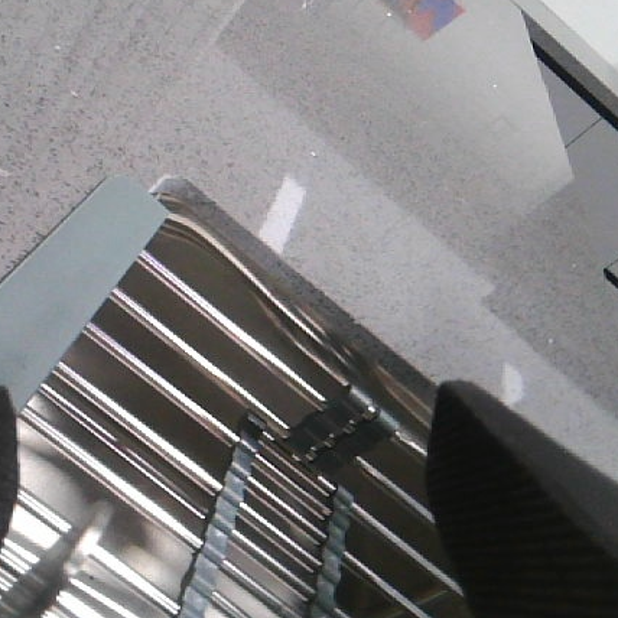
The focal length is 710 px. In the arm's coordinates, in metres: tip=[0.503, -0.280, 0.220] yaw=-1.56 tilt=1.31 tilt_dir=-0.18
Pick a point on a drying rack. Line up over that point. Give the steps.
Drying rack: at (214, 412)
Where the gripper would land: left of the picture
Gap right in the picture ≈ 0.133 m
Gap up in the picture ≈ 0.180 m
Picture right, in the arm's axes = (cos(yaw), sin(yaw)) = (cos(-1.56), sin(-1.56)) = (0.011, -1.000)
Picture up, in the arm's axes = (-sin(yaw), cos(yaw)) = (1.000, 0.011)
Move = gap right × picture right + gap up × picture up = 0.133 × (0.011, -1.000) + 0.180 × (1.000, 0.011) = (0.181, -0.131) m
Target = tip + move = (0.503, -0.280) + (0.181, -0.131) = (0.684, -0.411) m
Length of the move = √(0.181² + (-0.131)²) = 0.223 m
Lined up before the move (within 0.02 m)? 0.223 ≥ 0.02, so no
